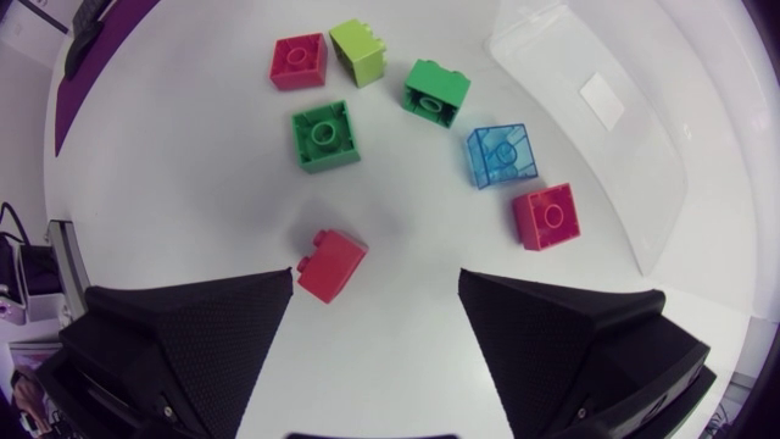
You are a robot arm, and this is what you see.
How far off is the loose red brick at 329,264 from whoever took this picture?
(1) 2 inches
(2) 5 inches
2
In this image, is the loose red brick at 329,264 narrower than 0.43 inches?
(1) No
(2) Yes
1
